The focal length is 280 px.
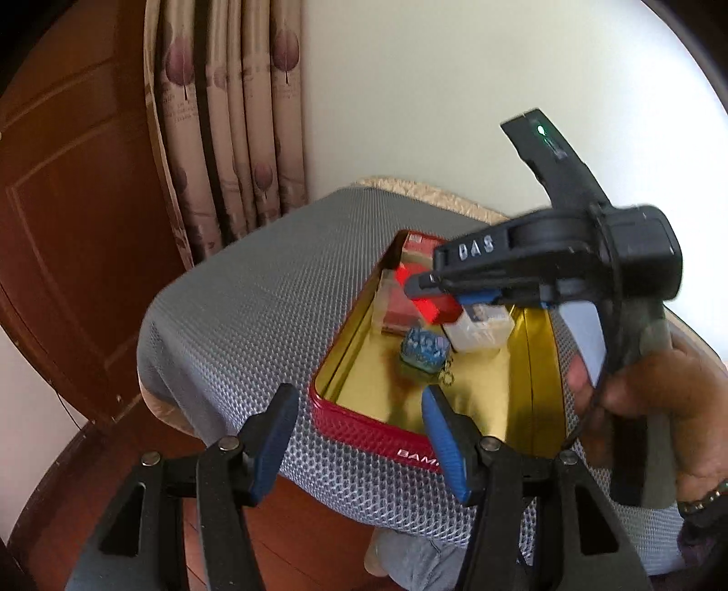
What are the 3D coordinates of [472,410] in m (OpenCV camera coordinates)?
(0.098, 0.086, 0.218)

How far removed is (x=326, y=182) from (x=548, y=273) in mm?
820

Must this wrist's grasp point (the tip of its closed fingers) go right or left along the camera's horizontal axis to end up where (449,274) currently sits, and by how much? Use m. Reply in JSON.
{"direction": "right", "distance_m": 0.049}

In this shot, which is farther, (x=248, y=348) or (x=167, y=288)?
(x=167, y=288)

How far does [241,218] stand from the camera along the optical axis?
2.302 ft

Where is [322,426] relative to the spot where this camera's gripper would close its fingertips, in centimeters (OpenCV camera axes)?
(-2.5, 4.5, 5.1)

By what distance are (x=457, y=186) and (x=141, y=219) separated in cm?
80.7

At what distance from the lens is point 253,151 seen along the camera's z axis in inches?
24.83

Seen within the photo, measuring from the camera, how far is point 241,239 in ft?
1.305

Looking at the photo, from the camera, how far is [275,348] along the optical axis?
0.836 feet

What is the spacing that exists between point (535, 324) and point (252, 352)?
287mm

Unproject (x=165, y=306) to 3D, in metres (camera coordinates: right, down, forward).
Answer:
(-0.243, -0.006, 0.289)

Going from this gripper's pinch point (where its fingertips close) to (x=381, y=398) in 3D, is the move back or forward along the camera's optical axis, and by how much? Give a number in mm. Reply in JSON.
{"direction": "forward", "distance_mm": 94}

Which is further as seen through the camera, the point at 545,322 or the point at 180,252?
the point at 180,252

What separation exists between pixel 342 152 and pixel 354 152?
4.2 centimetres

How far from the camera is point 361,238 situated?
40.4cm

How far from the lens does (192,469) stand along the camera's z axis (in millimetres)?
65

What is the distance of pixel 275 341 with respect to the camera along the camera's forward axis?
0.854 feet

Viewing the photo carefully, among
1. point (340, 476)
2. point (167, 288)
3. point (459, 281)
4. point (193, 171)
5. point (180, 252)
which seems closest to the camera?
point (459, 281)

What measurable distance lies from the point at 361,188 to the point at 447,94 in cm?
31.4

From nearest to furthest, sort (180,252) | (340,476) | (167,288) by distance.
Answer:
(340,476) < (167,288) < (180,252)

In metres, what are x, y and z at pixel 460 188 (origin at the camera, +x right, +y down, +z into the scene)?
(0.237, -0.290, 0.583)

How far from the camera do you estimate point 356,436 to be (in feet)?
0.562

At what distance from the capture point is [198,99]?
0.433 metres

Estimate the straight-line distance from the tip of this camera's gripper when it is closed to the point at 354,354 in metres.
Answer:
0.116

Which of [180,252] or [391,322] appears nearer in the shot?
[391,322]

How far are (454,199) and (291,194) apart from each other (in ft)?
1.600
